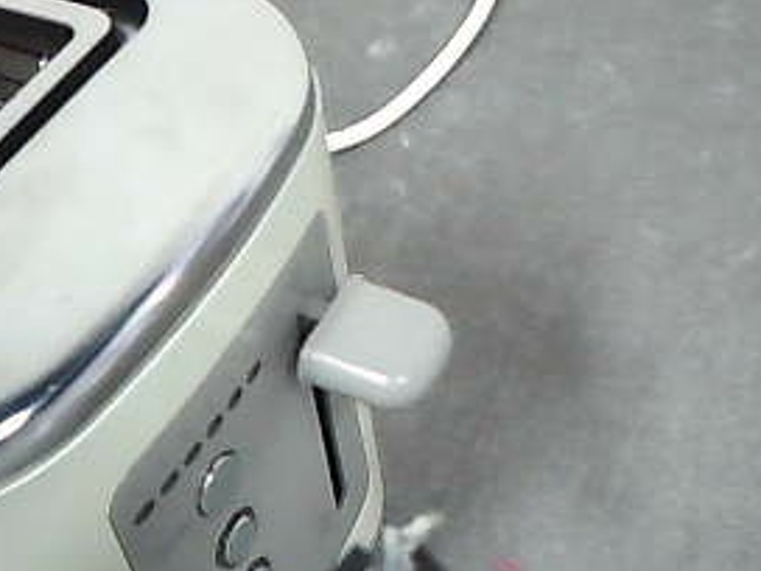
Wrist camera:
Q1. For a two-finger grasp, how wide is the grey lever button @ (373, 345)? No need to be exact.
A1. 3 cm

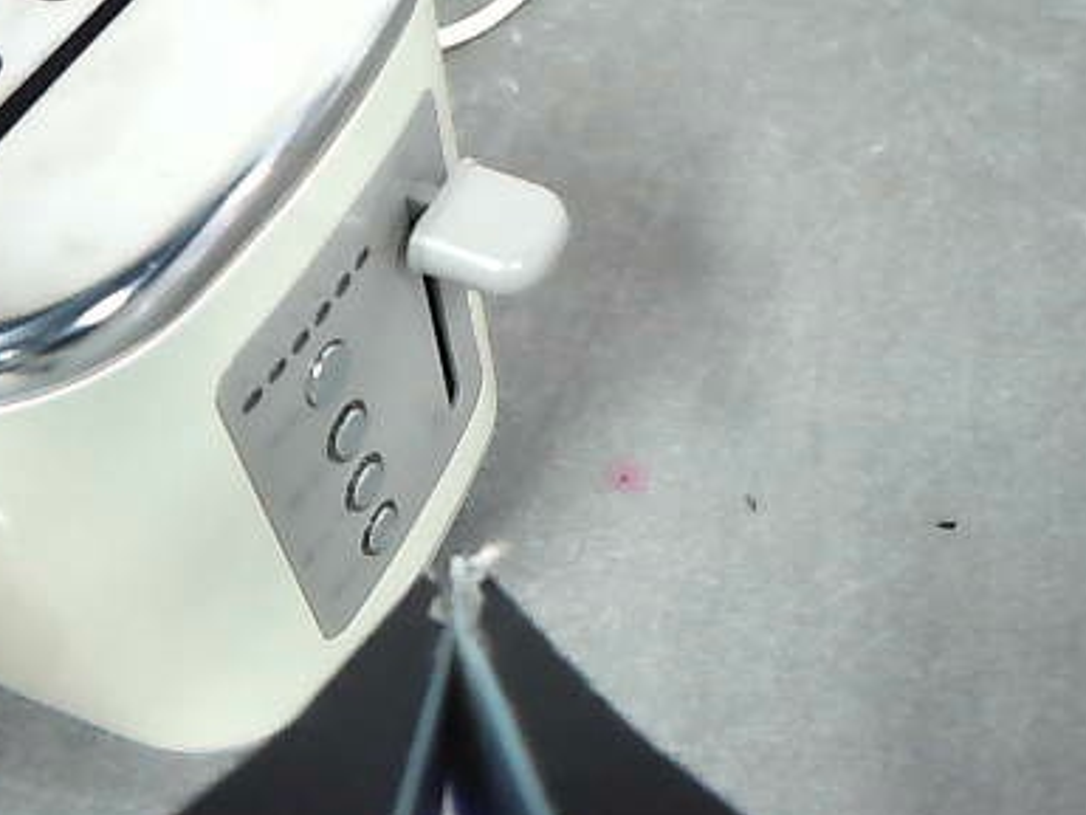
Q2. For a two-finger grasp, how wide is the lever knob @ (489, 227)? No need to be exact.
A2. 3 cm

